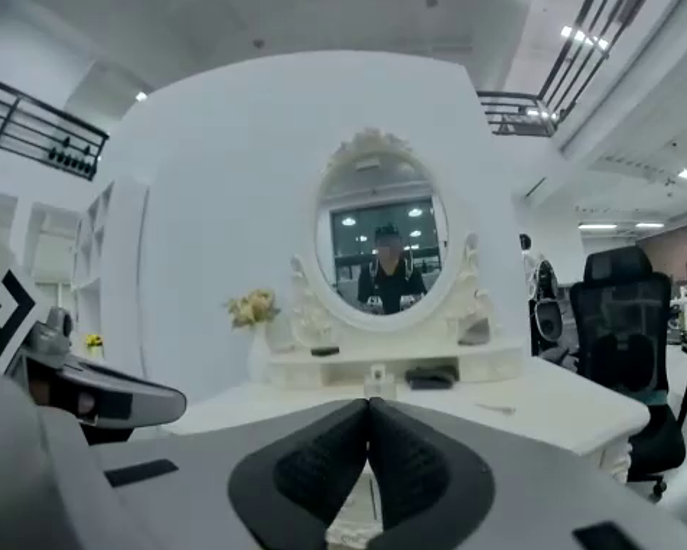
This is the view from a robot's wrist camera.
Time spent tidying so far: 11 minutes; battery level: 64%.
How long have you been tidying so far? 11 minutes
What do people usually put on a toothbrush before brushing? Toothpaste
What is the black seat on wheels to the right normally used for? It is normally used for sitting at a desk while working.
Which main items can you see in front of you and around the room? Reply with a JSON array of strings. ["dressing table", "oval mirror", "vase with flowers", "office chair", "shelves", "railing"]
Pick the farther one: pixel column 543, row 215 or the table at column 550, row 404. Pixel column 543, row 215
Would pixel column 302, row 194 be more than 370mm from the camera in this shot? (Y/N) Y
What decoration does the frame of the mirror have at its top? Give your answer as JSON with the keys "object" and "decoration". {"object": "mirror frame", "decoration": "ornate carved scrollwork"}
